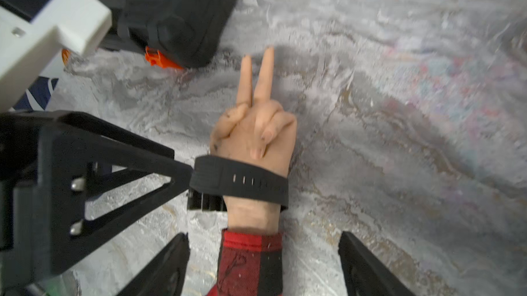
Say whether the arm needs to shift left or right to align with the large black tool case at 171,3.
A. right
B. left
B
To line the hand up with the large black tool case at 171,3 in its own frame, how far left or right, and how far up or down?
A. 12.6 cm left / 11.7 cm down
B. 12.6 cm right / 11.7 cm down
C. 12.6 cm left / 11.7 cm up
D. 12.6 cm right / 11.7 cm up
C
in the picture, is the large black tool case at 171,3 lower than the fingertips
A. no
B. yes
A
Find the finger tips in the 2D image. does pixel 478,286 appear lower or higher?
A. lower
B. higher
A
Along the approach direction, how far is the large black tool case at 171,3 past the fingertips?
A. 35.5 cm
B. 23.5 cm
B
